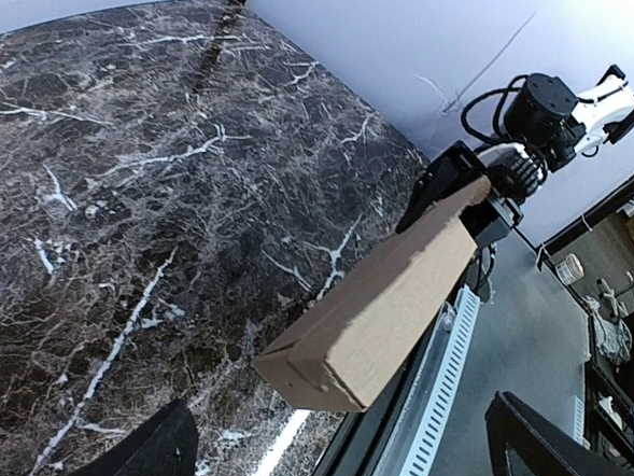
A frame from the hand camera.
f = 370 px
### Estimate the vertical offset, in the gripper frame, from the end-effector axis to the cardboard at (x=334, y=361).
Down 5.4 centimeters.

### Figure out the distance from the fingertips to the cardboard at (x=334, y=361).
9.5 centimeters.

